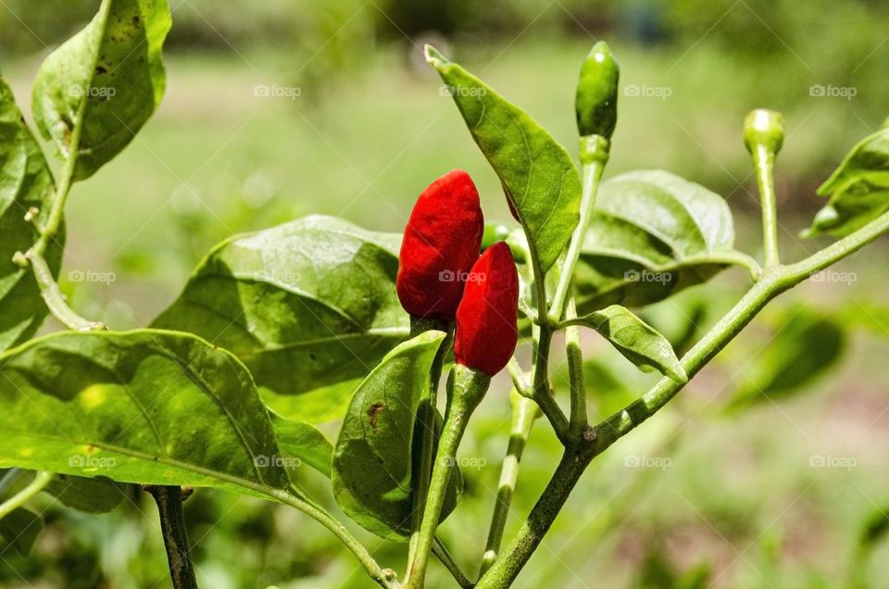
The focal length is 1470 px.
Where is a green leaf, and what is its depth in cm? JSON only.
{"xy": [298, 302], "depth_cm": 23.0}
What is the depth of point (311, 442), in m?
0.203
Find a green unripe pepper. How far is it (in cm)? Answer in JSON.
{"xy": [597, 93], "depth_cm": 22.5}
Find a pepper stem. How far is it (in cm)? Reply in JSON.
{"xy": [764, 168], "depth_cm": 23.9}
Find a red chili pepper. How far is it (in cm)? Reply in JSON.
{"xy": [440, 247], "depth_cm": 19.5}
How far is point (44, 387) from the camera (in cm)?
17.5
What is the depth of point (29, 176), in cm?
22.5
